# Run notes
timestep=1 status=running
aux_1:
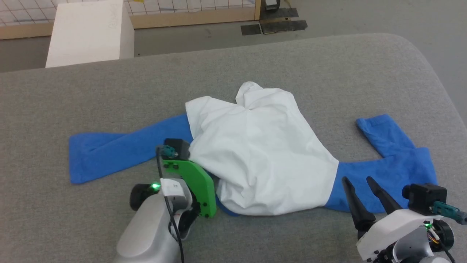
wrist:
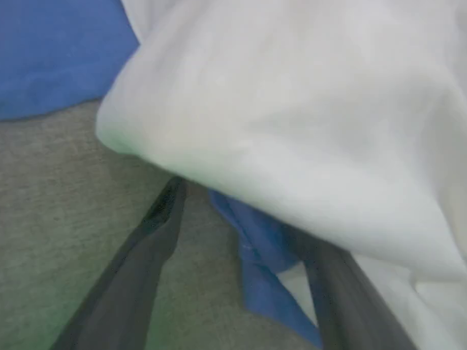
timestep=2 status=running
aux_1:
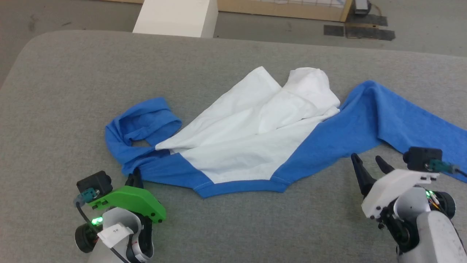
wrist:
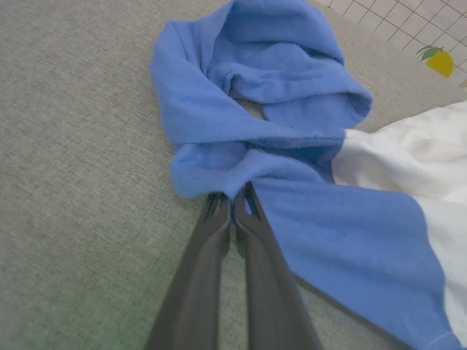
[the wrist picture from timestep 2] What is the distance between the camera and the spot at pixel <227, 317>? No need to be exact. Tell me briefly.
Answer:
About 11 centimetres.
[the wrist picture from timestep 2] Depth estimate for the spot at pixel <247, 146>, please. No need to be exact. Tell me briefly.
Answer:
The camera is 13 centimetres from the spot at pixel <247, 146>.
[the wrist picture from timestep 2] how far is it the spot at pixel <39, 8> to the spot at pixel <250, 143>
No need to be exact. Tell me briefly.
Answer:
About 17 centimetres, straight-line.
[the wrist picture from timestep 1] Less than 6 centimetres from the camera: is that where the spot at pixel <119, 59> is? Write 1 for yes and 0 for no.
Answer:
0
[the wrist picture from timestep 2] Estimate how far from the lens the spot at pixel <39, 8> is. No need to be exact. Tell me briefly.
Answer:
Somewhere near 15 centimetres.
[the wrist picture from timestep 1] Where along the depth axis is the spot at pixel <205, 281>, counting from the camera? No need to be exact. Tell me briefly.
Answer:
It's about 10 centimetres away.
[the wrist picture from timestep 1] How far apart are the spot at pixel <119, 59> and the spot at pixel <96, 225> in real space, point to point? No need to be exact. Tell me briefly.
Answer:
roughly 7 centimetres
